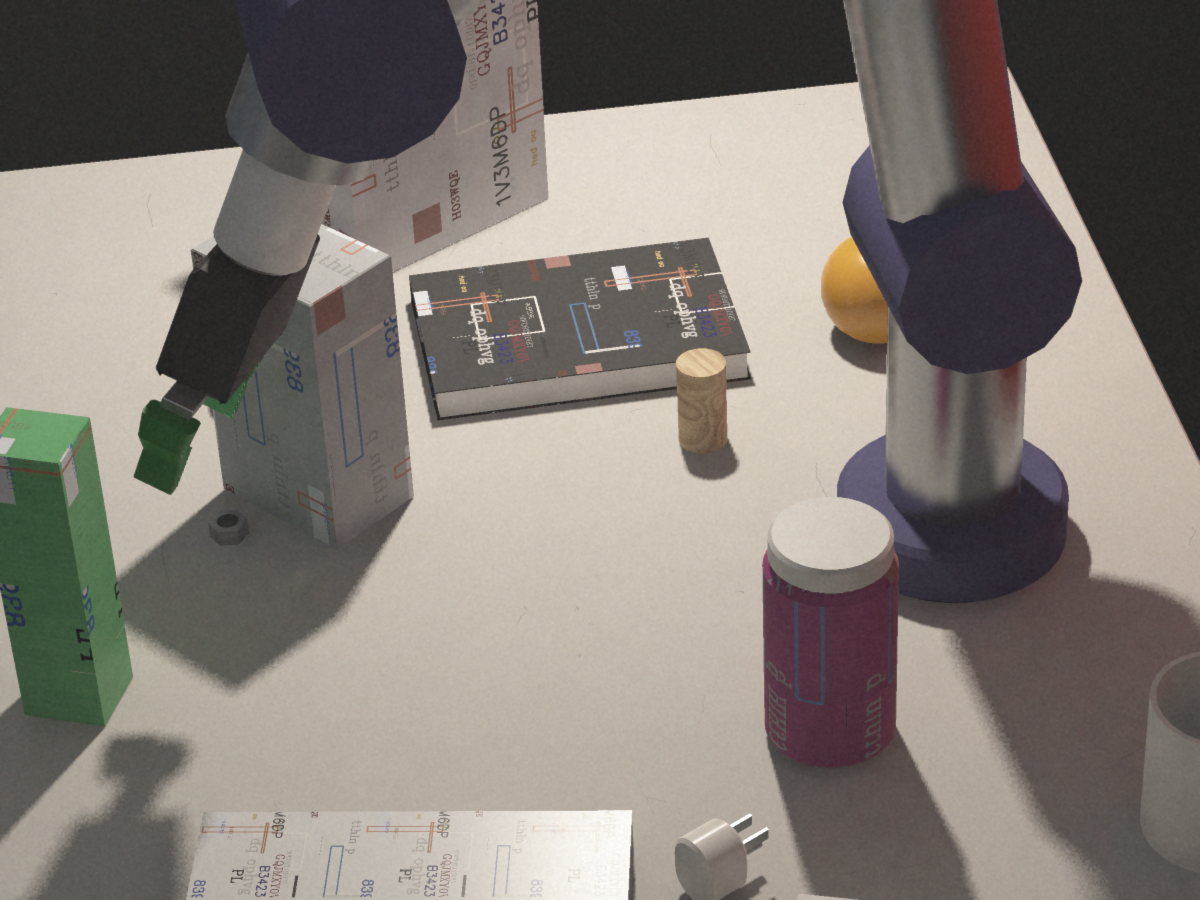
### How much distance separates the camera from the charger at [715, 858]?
Approximately 1.55m.

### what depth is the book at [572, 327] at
Approximately 1.94m.

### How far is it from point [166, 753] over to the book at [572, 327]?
Approximately 0.41m.

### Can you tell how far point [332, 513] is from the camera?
Approximately 1.79m.

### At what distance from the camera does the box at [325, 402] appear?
Approximately 1.75m.

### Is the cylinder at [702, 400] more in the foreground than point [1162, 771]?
No.

